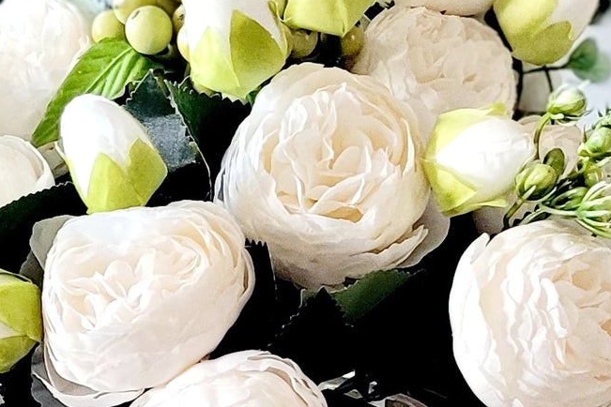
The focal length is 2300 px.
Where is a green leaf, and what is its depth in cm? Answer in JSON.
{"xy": [94, 78], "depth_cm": 68.2}
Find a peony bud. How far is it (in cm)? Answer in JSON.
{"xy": [230, 33], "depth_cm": 63.0}
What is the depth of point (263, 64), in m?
0.633
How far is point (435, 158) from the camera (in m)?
0.622
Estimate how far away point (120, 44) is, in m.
0.685
